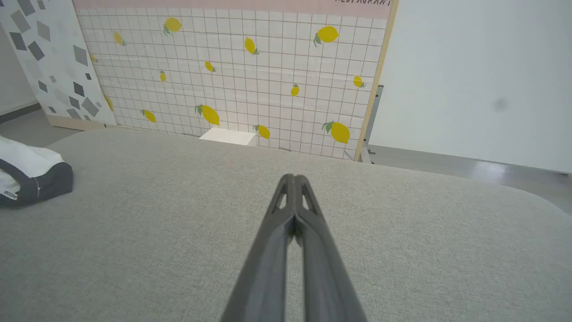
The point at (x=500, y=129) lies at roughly 95.3 cm from the camera.
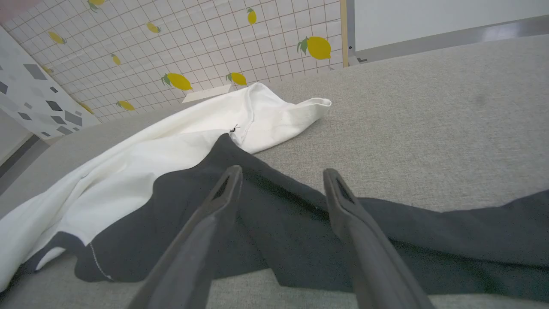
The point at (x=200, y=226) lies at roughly 7.4 cm from the camera.
